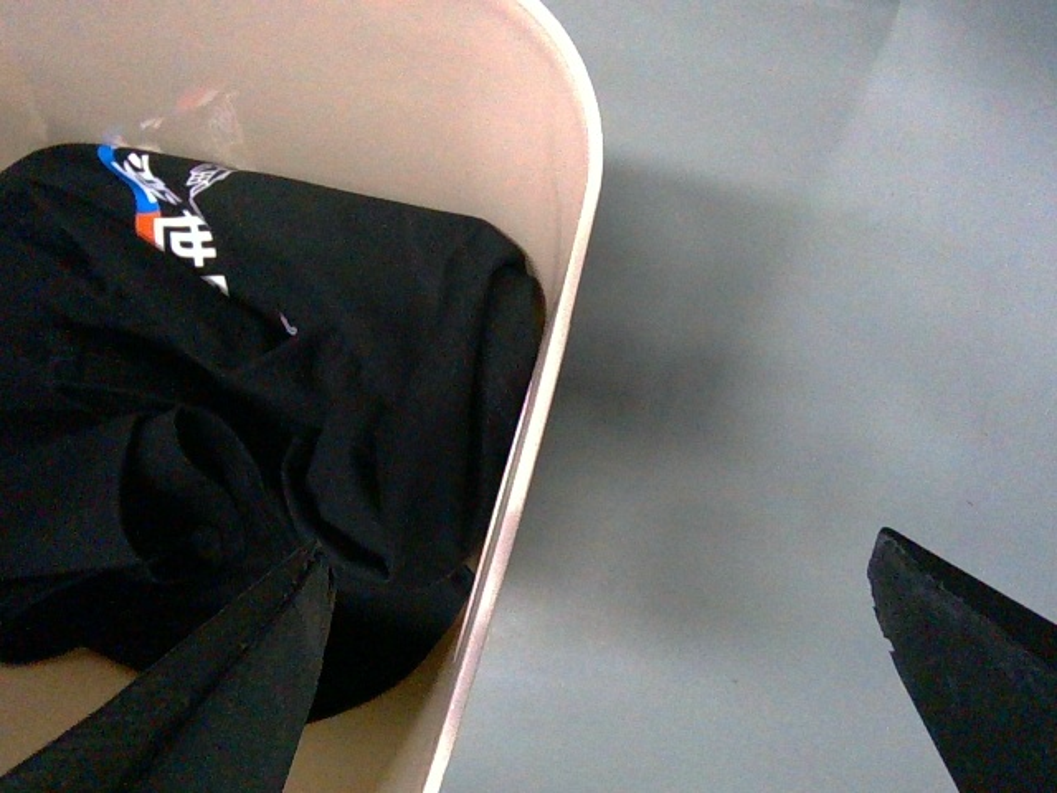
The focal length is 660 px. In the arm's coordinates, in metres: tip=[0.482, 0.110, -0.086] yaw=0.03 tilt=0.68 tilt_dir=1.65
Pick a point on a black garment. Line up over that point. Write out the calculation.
Black garment: at (258, 372)
Where the gripper would land: (555, 518)
Error right in the image ≈ -0.147 m
Error up in the image ≈ 0.068 m
Image right, in the arm's axes = (cos(yaw), sin(yaw)) = (cos(0.03), sin(0.03)) = (1.000, 0.030)
Image up, in the arm's axes = (-sin(yaw), cos(yaw)) = (-0.030, 1.000)
Move = error right × image right + error up × image up = -0.147 × (1.000, 0.030) + 0.068 × (-0.030, 1.000) = (-0.149, 0.064) m
Target = tip + move = (0.482, 0.110) + (-0.149, 0.064) = (0.333, 0.174) m
Length of the move = √((-0.149)² + 0.064²) = 0.162 m
Lined up already (within 0.02 m)? 0.162 ≥ 0.02, so no
